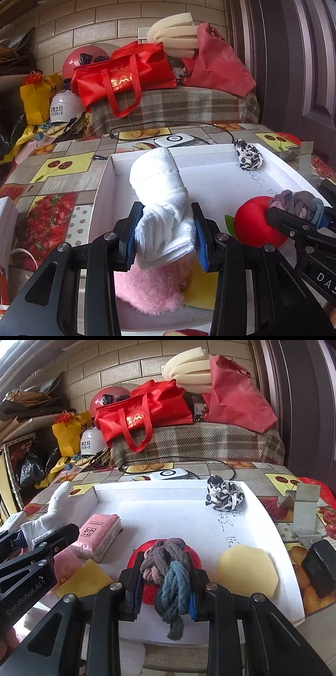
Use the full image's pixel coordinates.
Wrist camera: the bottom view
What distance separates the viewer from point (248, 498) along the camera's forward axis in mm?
233

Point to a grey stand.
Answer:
[304, 508]

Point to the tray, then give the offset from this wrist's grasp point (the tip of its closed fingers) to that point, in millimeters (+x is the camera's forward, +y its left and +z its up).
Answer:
[165, 505], offset (151, 1, 46)

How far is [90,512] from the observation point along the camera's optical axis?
0.929ft

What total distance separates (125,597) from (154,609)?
0.246 ft

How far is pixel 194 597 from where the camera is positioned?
7.0 centimetres

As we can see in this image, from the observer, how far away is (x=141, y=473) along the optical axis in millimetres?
460

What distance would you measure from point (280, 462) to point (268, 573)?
0.58m

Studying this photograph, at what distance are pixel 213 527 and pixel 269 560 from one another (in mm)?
100

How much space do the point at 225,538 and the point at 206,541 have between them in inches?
1.06

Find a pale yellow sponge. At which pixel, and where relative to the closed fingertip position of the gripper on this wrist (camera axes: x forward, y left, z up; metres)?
[246, 570], offset (-0.001, -0.076, -0.014)

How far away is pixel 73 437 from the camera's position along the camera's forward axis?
68.7 cm

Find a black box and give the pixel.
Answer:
[324,568]

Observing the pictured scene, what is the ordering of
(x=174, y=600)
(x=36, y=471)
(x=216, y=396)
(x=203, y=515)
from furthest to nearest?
1. (x=36, y=471)
2. (x=216, y=396)
3. (x=203, y=515)
4. (x=174, y=600)

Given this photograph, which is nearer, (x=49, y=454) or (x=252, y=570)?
(x=252, y=570)

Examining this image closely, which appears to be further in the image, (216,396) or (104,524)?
(216,396)

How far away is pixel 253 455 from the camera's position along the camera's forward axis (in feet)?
1.65

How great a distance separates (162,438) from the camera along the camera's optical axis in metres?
0.57

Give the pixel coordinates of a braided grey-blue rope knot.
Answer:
(165, 567)

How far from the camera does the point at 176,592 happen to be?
0.250 ft

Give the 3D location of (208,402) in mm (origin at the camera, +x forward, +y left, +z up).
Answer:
(568, -176, 456)

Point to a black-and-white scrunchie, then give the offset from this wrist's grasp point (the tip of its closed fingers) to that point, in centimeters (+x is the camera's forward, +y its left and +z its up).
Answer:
[222,494], offset (10.3, -8.4, 6.4)

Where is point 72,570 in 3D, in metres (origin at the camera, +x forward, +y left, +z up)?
(0.137, 0.100, -0.064)
